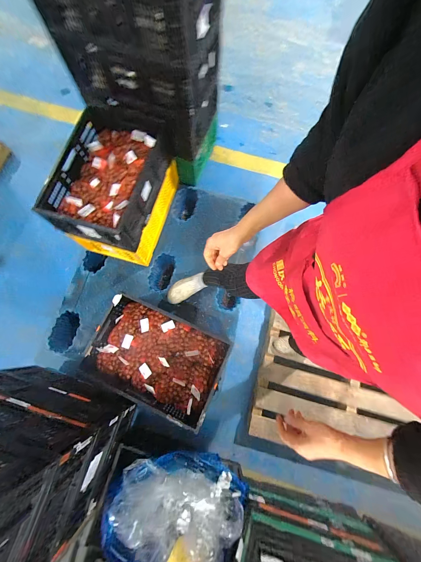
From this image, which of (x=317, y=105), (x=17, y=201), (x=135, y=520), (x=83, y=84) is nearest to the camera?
(x=135, y=520)

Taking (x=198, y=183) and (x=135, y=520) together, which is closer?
(x=135, y=520)

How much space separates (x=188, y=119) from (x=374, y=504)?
2.036 meters

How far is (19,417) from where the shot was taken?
2.371 feet

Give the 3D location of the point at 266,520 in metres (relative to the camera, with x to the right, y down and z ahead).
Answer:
(0.218, 0.926, 0.912)

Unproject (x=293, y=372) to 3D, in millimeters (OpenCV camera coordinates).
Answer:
(436, 484, 1240)

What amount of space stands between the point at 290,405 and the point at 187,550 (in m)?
0.711

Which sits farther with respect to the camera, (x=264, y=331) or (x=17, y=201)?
(x=17, y=201)

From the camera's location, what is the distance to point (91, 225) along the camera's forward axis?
95.9 centimetres

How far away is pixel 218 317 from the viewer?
129.9cm

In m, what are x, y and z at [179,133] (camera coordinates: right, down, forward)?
(-0.154, -0.719, 1.149)

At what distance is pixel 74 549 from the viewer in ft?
3.712

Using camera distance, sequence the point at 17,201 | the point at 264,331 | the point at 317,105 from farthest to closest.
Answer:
the point at 317,105 > the point at 17,201 > the point at 264,331

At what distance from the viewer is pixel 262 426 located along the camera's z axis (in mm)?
1167

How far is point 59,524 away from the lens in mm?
719

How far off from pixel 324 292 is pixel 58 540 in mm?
1073

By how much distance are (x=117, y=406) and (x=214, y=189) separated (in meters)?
1.325

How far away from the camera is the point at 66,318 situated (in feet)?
4.310

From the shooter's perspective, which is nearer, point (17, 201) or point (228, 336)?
point (228, 336)

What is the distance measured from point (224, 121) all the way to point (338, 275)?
189.9 cm

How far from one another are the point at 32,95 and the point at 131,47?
1.680 m

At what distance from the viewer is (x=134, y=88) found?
3.406 ft

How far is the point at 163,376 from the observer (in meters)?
1.113
